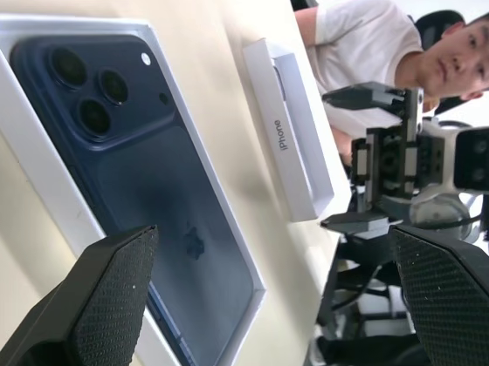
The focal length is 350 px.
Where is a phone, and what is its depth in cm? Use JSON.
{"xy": [96, 89], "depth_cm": 13.9}
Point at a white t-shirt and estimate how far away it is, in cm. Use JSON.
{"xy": [366, 34], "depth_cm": 86.8}
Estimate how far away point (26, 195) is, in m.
0.12
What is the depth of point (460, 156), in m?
0.22
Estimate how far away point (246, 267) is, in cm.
22.1
